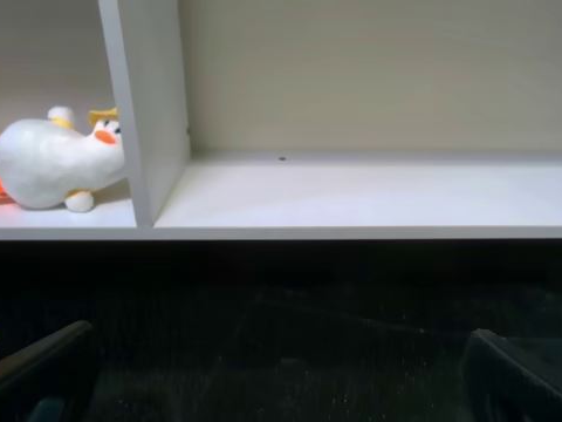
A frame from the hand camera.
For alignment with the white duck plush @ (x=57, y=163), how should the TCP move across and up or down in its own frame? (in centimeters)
19 centimeters left and 4 centimeters down
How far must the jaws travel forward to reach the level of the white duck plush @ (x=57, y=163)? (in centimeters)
roughly 22 centimeters
